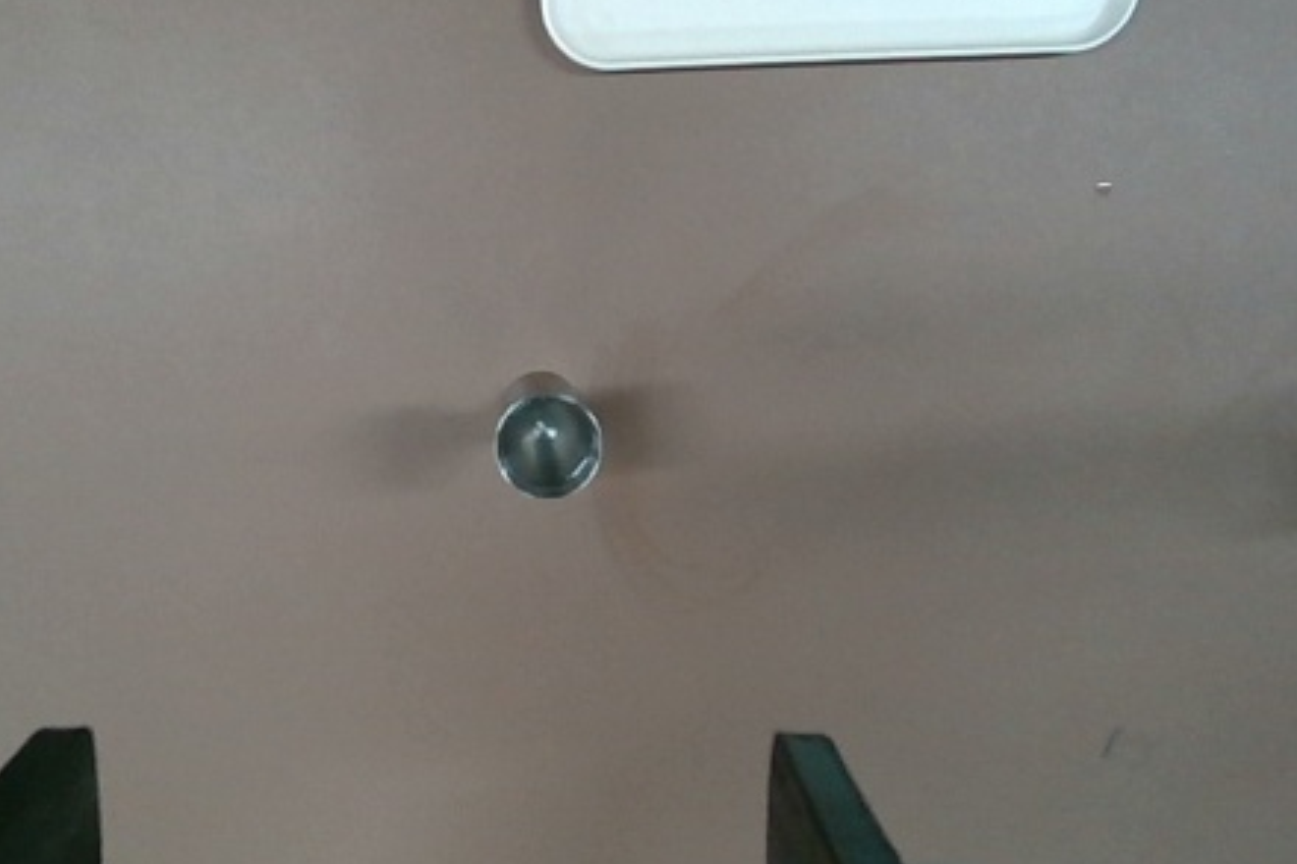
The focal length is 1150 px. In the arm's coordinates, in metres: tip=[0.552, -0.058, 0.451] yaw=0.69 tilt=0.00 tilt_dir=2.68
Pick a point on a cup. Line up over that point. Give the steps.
Cup: at (546, 446)
Where the gripper would land: (488, 412)
Offset right in the picture ≈ 0.028 m
Offset up in the picture ≈ -0.002 m
Picture right, in the arm's axes = (cos(yaw), sin(yaw)) = (cos(0.69), sin(0.69)) = (0.771, 0.637)
Picture up, in the arm's axes = (-sin(yaw), cos(yaw)) = (-0.637, 0.771)
Move = offset right × picture right + offset up × picture up = 0.028 × (0.771, 0.637) + (-0.002) × (-0.637, 0.771) = (0.023, 0.016) m
Goal = tip + move = (0.552, -0.058) + (0.023, 0.016) = (0.575, -0.042) m
Length of the move = √(0.023² + 0.016²) = 0.028 m
Lined up before the move (within 0.02 m)? 0.028 ≥ 0.02, so no
